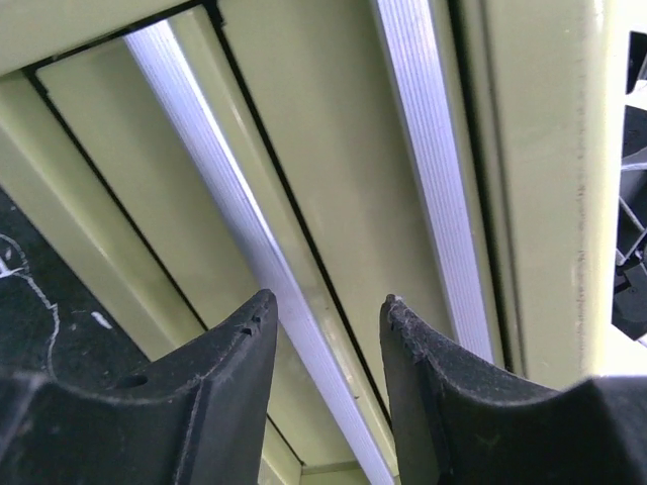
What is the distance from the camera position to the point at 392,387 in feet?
0.37

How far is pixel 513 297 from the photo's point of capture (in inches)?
5.77

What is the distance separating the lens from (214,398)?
0.07m

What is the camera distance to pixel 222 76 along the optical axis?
12.3cm

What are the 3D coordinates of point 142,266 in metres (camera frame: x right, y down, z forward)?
(-0.068, 0.009, 0.165)

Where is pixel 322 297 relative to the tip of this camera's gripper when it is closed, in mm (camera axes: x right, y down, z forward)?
(-1, 3, 24)

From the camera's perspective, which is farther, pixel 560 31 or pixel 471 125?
pixel 471 125

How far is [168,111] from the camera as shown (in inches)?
4.75

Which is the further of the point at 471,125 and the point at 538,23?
the point at 471,125

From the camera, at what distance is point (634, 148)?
27.2cm

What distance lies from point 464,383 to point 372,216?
3.37 inches

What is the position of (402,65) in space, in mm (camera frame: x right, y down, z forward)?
(20, -45, 110)

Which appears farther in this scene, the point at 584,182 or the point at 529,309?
the point at 529,309

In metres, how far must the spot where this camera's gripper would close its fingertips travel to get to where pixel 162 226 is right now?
0.07

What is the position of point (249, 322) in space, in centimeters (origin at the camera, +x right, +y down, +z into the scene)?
(-1.9, 2.0, 11.0)

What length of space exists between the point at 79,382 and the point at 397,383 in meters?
0.11

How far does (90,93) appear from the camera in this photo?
132mm

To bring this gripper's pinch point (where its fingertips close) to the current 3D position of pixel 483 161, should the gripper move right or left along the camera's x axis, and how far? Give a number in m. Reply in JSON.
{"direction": "right", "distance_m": 0.044}

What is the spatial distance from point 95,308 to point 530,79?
15.9cm

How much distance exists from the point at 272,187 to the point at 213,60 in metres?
0.04

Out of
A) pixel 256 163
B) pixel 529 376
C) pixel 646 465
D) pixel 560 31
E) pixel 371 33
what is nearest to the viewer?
pixel 646 465

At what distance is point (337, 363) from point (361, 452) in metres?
0.06

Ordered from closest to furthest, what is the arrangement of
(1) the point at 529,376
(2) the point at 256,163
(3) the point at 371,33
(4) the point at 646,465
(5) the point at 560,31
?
1. (4) the point at 646,465
2. (5) the point at 560,31
3. (3) the point at 371,33
4. (2) the point at 256,163
5. (1) the point at 529,376

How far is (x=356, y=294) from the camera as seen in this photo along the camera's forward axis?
17.7 centimetres

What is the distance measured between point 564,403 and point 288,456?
0.24 metres

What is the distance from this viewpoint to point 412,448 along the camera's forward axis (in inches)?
3.38

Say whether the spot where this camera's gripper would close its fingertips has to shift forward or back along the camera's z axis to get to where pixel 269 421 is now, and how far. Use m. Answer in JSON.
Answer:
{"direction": "forward", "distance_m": 0.087}
